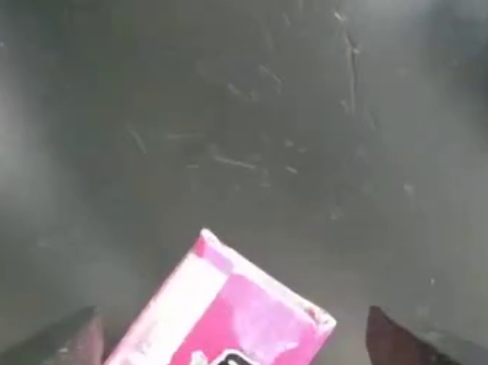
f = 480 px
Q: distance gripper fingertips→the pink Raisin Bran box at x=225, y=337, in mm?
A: 11
